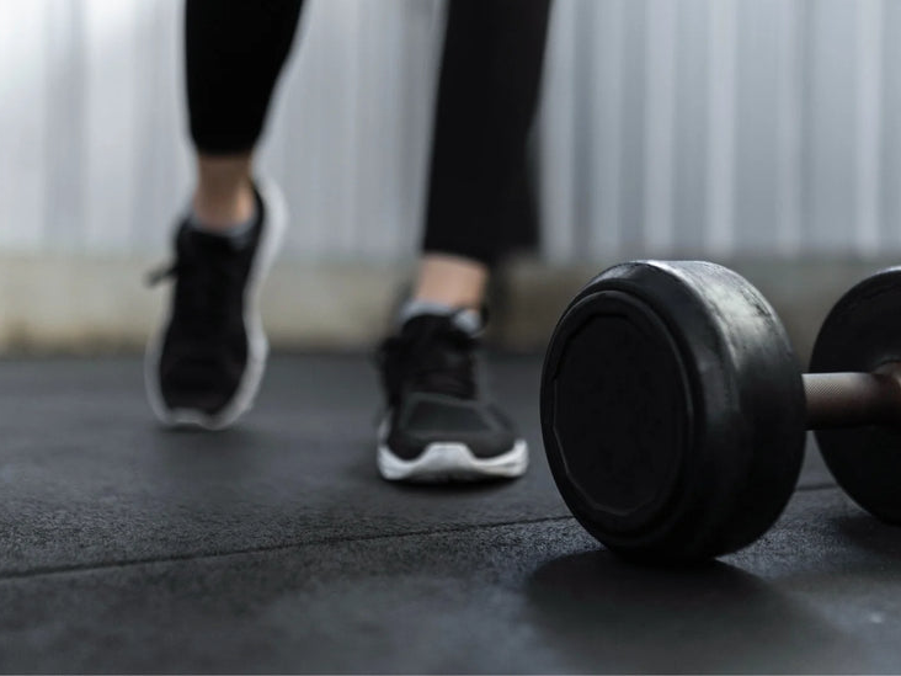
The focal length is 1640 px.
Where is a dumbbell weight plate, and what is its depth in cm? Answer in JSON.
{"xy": [672, 410], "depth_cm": 82.9}
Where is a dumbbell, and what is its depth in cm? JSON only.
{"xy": [745, 405], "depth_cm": 81.6}
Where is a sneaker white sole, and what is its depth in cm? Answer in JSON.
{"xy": [248, 320], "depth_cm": 129.7}
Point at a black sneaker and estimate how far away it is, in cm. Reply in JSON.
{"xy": [214, 323], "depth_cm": 126.8}
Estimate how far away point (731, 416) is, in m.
0.814
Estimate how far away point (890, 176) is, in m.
1.682
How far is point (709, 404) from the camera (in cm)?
81.4
